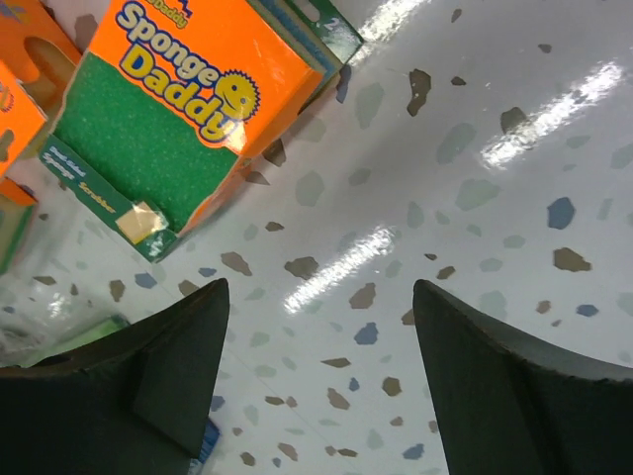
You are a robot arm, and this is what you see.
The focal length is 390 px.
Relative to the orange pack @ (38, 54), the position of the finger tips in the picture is lower.
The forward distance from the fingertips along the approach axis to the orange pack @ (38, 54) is 0.089 meters.
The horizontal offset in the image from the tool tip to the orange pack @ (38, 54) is 0.124 meters left.
